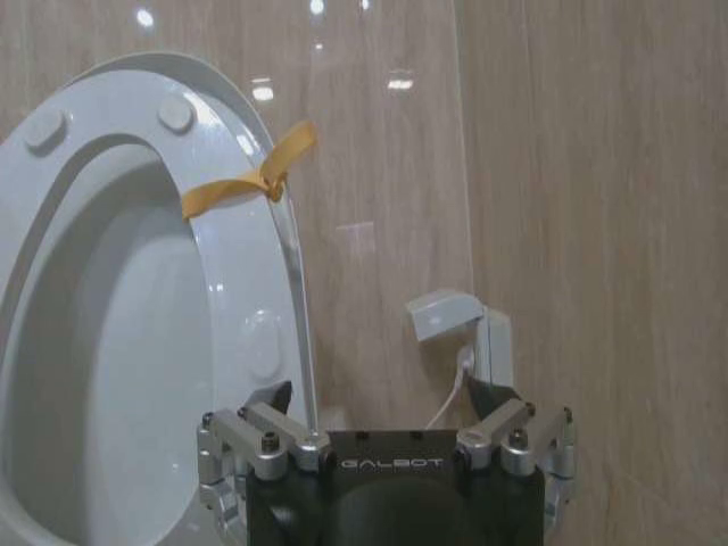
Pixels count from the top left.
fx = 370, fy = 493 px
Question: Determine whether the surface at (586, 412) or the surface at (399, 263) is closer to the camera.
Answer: The surface at (586, 412).

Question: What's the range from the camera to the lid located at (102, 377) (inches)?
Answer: 15.3 inches.

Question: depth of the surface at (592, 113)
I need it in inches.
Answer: 14.1 inches.

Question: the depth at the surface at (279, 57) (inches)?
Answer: 26.4 inches.

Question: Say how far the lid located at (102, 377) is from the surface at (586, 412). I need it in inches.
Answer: 20.6 inches.

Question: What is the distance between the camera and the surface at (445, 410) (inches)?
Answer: 26.1 inches.

